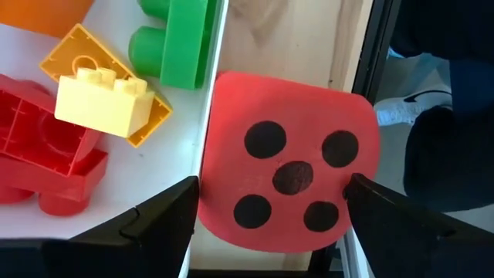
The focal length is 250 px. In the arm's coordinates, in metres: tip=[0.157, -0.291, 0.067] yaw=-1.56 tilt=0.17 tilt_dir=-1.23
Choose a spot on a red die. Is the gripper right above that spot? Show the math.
Red die: pixel (289, 181)
Spot straight below the gripper: (272, 184)
Gap right in the picture ≈ 0.007 m
Gap up in the picture ≈ 0.003 m
Picture right, in the arm's axes = (cos(yaw), sin(yaw)) = (cos(-1.56), sin(-1.56)) = (0.011, -1.000)
Picture up, in the arm's axes = (-sin(yaw), cos(yaw)) = (1.000, 0.011)
Move = gap right × picture right + gap up × picture up = 0.007 × (0.011, -1.000) + 0.003 × (1.000, 0.011) = (0.003, -0.007) m
Goal = tip + move = (0.157, -0.291) + (0.003, -0.007) = (0.160, -0.298) m
Distance to move = √(0.003² + (-0.007)²) = 0.008 m
Lined up (within 0.02 m)? 0.008 < 0.02, so yes
